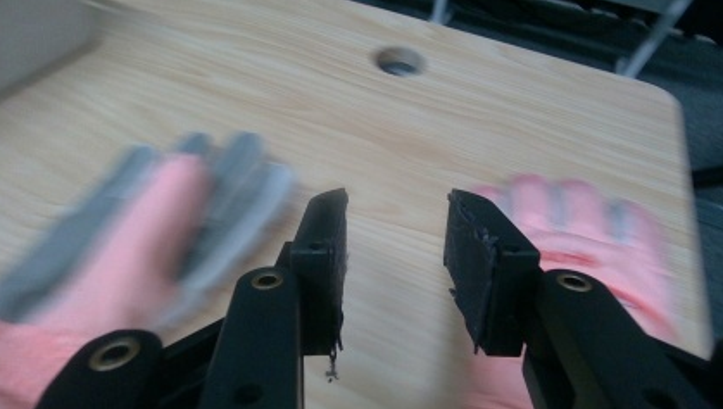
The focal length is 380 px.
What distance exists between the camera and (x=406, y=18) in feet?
1.329

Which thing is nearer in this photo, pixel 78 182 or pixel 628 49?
pixel 78 182

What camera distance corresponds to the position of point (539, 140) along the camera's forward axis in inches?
11.85

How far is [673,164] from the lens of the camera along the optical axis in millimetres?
293

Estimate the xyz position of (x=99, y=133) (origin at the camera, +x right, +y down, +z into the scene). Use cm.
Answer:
(-19.5, -5.3, 27.7)

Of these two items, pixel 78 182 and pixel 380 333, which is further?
pixel 78 182

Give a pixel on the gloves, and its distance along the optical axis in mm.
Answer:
(157, 223), 177 mm

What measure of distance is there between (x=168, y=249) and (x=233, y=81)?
0.190m

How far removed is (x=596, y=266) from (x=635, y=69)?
1.511m

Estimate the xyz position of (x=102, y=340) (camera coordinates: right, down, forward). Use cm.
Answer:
(-4.0, 2.1, 5.7)

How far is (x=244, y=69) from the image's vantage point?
13.15 inches

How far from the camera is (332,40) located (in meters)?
0.371

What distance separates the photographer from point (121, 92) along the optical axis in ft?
1.005

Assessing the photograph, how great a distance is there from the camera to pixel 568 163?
28.8 centimetres

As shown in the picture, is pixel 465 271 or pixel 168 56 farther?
pixel 168 56

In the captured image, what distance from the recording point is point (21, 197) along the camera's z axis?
239mm

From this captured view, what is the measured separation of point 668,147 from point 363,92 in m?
0.256

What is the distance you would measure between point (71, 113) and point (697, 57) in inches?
80.44
